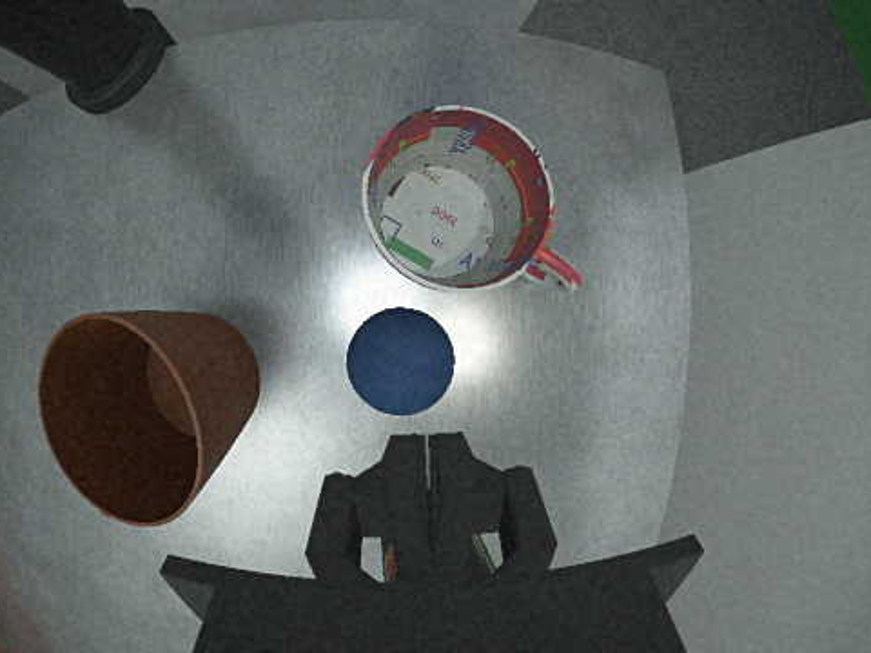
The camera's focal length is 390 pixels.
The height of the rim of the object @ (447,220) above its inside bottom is 2.5 inches.
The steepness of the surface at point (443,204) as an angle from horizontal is 0°.
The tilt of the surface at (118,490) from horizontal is 88°.
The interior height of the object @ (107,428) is 3.7 inches.
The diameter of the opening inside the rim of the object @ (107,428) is 3.5 inches.
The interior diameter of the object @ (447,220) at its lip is 3.2 inches.
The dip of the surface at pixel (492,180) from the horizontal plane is 80°.
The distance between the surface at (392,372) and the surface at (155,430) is 6.2 inches.
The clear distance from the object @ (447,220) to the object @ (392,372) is 0.5 inches.
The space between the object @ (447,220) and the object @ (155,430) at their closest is 3.4 inches.
